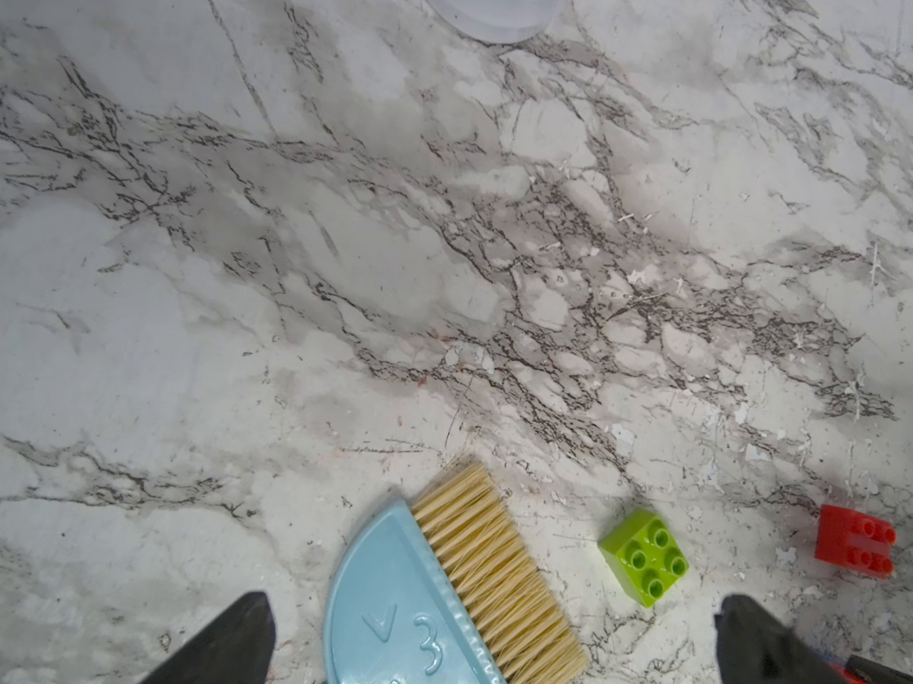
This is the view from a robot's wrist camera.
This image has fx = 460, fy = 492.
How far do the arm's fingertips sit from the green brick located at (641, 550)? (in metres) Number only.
0.158
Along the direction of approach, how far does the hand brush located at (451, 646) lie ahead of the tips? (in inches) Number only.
2.8
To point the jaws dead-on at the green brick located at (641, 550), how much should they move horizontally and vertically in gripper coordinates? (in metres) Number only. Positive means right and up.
[0.075, -0.097]
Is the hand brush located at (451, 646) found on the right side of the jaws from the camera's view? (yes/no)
No.
